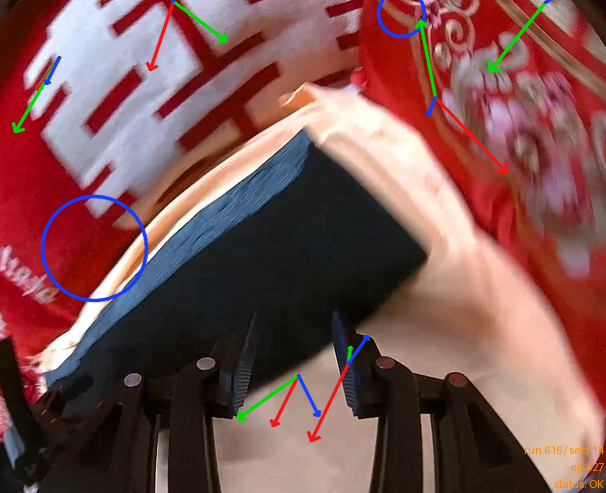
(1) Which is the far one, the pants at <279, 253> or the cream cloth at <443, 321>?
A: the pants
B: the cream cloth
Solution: A
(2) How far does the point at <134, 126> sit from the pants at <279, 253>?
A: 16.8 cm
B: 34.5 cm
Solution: A
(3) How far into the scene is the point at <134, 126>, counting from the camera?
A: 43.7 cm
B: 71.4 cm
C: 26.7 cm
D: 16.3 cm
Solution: D
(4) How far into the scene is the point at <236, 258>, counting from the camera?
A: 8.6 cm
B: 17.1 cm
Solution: B
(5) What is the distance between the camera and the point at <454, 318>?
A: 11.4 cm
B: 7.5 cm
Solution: A
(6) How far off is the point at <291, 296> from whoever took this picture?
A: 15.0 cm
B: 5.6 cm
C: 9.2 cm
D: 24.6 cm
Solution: A
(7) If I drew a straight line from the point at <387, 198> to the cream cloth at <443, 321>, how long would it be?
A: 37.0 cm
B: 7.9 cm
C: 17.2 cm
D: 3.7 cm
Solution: B
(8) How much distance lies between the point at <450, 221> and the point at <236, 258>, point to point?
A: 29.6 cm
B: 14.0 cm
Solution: B
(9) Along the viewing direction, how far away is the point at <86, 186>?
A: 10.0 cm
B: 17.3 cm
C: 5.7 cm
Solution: B
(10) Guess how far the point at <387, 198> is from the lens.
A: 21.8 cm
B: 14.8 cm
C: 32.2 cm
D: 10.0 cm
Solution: B
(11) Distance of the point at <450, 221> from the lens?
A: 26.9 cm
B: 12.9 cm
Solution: B
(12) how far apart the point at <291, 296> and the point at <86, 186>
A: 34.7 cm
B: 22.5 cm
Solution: B
